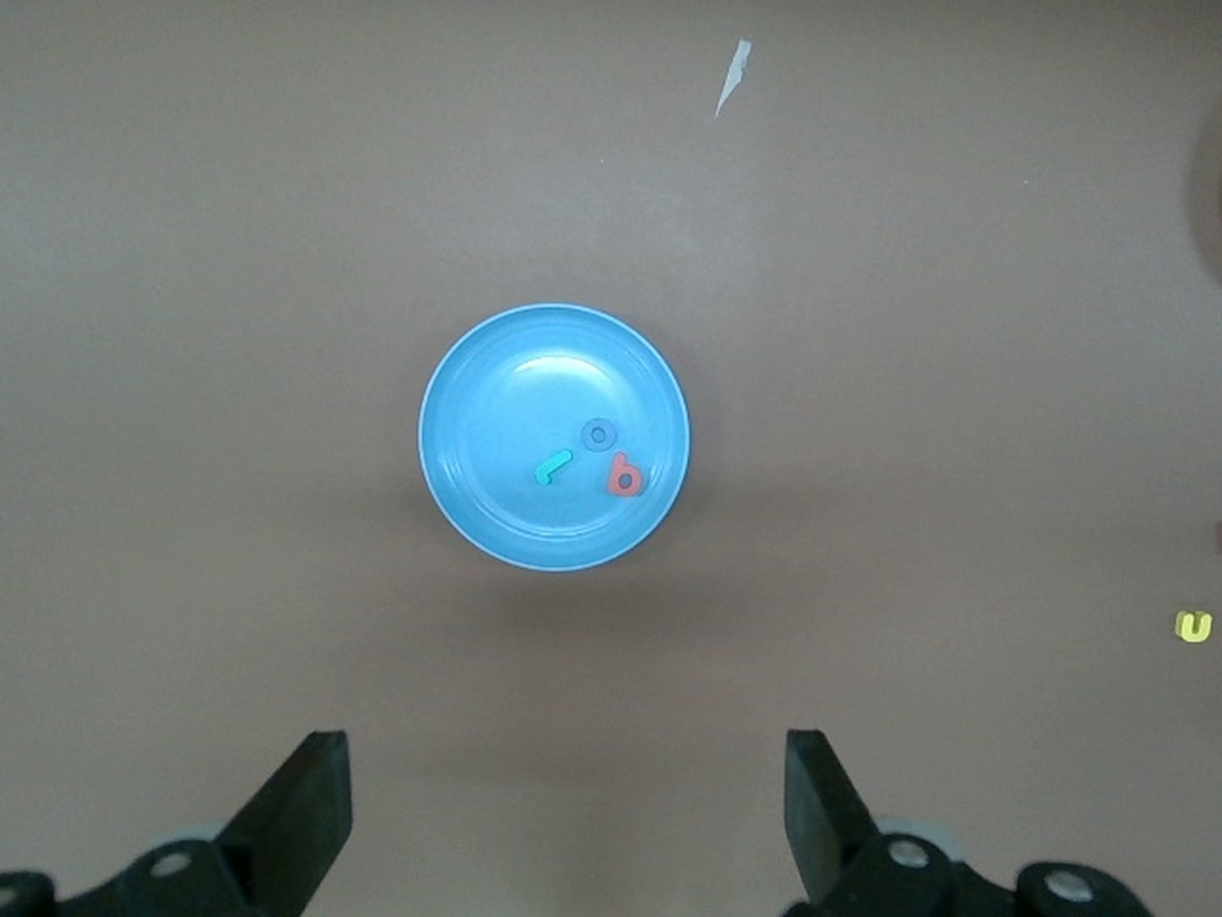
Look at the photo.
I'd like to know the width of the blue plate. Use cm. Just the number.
19.7

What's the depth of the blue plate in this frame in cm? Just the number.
55.6

